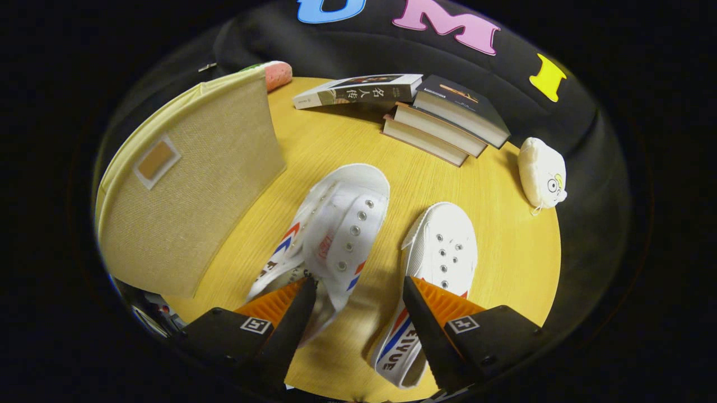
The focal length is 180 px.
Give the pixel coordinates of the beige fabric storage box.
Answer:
(185, 195)

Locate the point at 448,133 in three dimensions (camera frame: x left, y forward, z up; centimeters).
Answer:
(-15.0, 27.2, 15.1)

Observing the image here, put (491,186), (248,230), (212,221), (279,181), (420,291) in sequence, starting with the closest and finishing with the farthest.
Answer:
(420,291), (212,221), (248,230), (279,181), (491,186)

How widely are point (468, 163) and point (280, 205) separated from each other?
35.4 cm

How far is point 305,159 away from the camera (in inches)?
10.94

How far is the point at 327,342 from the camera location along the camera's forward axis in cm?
14.4

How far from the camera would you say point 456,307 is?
87mm

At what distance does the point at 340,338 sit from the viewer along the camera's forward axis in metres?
0.148

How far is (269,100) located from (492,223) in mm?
659

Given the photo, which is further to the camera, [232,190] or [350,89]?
[350,89]

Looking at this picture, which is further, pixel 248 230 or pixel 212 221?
pixel 248 230

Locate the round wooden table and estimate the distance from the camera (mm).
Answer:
(504,268), 206 mm

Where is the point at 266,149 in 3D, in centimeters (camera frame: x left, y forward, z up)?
(12.0, 19.4, 8.5)

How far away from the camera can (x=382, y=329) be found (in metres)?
0.158

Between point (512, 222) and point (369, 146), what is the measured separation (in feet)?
1.026

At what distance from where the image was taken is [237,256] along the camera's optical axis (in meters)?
0.183

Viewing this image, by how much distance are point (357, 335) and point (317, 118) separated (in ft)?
1.450

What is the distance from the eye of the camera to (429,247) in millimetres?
168

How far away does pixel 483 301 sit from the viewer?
0.586 ft

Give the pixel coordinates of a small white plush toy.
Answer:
[542,173]
